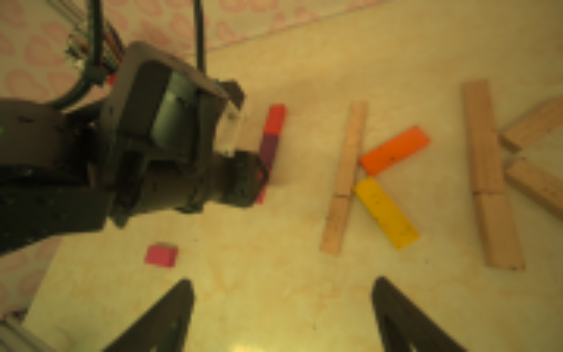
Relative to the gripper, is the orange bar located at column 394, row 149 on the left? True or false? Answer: false
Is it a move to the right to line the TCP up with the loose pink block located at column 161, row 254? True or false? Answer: false
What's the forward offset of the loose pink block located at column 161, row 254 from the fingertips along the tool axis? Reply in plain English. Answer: Along where the gripper points, the separation between its tips and the loose pink block located at column 161, row 254 is 7.7 inches.
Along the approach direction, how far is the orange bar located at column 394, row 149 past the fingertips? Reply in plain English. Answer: In the gripper's forward direction, the gap from the tips to the orange bar located at column 394, row 149 measures 8.0 inches.
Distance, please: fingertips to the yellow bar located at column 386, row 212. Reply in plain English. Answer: From the fingertips, the distance to the yellow bar located at column 386, row 212 comes to 8.3 inches.
